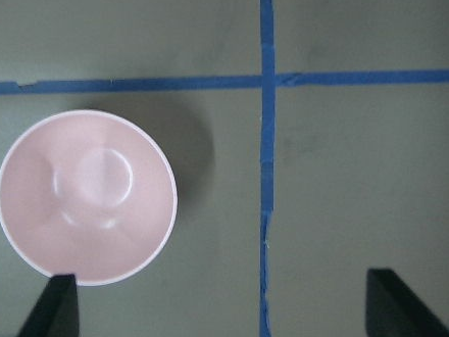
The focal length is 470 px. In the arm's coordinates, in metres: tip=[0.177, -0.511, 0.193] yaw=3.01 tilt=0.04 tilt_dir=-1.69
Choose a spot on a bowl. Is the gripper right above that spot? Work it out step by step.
Bowl: pixel (87, 196)
Going straight down, the gripper lands at: (202, 168)
Gap right in the image: about -0.087 m
Gap up in the image: about -0.019 m
Image right, in the arm's axes = (cos(yaw), sin(yaw)) = (cos(3.01), sin(3.01)) = (-0.991, 0.131)
Image up, in the arm's axes = (-sin(yaw), cos(yaw)) = (-0.131, -0.991)
Move = gap right * image right + gap up * image up = -0.087 * (-0.991, 0.131) + (-0.019) * (-0.131, -0.991) = (0.089, 0.007) m
Target = tip + move = (0.177, -0.511) + (0.089, 0.007) = (0.266, -0.504) m
Distance to move = sqrt(0.089^2 + 0.007^2) = 0.089 m
Lined up (within 0.02 m)? 0.089 >= 0.02, so no
